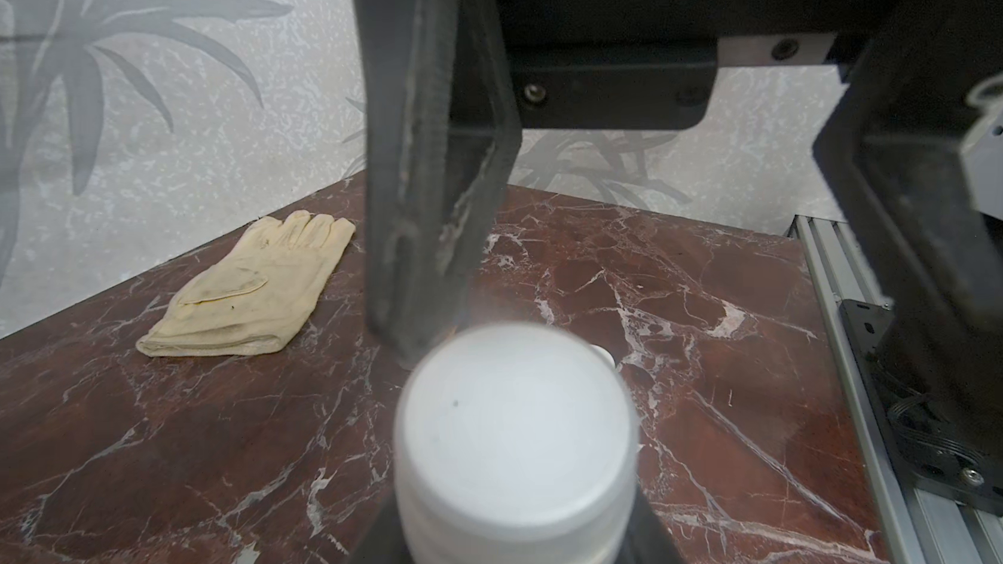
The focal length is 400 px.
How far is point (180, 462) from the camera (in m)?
0.279
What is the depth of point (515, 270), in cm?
47.9
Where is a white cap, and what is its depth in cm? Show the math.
Location: (517, 435)
Edges: (395, 471), (635, 471)
Size in pixels = 635 - 395 = 240 px
Real size: about 3.5 cm
Distance = focal length * real size / size in pixels = 400 * 3.5 / 240 = 5.8 cm
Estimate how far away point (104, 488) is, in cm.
26.4
